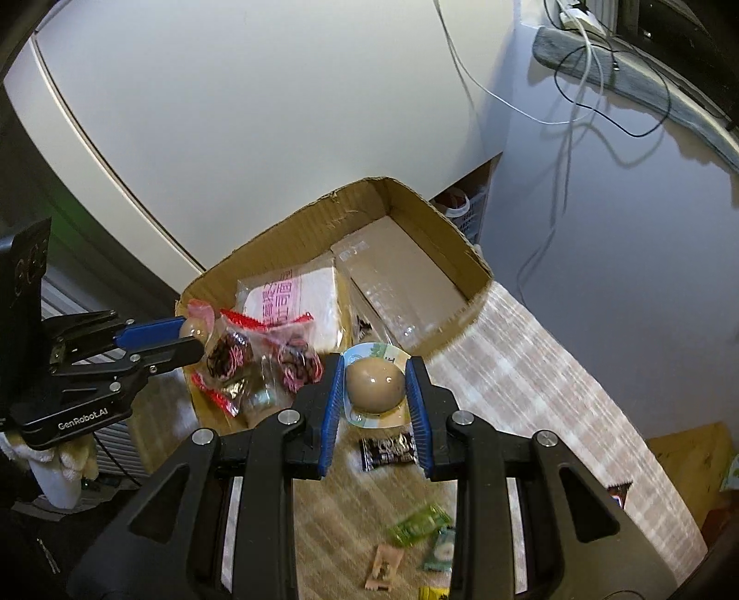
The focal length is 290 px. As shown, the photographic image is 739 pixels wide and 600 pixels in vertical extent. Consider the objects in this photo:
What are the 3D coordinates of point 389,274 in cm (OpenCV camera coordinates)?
(1.8, -1.8, 28.0)

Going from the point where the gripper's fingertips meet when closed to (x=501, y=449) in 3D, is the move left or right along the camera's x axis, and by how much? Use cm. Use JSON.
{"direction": "right", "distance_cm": 3.3}

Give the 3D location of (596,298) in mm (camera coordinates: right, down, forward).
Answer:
(556, 15, 543)

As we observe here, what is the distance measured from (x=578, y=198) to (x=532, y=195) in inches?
4.88

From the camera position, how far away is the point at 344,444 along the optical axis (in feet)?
0.698

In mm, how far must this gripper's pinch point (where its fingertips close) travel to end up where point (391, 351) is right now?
12

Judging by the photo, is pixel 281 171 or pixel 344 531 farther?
pixel 281 171

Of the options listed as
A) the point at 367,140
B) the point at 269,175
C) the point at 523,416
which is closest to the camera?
the point at 523,416

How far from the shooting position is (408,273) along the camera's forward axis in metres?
0.277

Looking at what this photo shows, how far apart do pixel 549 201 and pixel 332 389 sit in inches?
25.34

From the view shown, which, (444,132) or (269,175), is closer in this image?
(269,175)

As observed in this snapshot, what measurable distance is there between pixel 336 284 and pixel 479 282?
0.115m

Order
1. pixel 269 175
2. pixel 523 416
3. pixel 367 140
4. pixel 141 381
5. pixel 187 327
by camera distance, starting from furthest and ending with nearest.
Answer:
pixel 367 140
pixel 269 175
pixel 523 416
pixel 187 327
pixel 141 381

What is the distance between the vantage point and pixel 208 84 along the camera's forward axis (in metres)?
0.166

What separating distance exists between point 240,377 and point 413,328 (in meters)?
0.151

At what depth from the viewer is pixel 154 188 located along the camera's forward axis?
0.195 meters

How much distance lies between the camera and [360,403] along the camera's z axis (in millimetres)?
115

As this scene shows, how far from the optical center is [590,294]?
55.6cm

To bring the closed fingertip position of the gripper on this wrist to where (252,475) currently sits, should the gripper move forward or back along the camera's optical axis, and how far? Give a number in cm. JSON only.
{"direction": "back", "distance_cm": 7.8}

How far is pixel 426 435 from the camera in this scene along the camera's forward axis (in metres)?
0.073

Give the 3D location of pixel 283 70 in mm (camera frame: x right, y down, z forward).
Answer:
(-84, -211, 200)

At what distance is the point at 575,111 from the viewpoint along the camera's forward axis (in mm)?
331

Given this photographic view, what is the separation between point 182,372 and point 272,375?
0.572 feet

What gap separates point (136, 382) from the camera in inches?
4.25

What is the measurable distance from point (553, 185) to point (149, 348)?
0.688 m

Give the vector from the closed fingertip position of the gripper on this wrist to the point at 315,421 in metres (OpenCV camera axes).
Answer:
(-0.018, 0.002, -0.052)
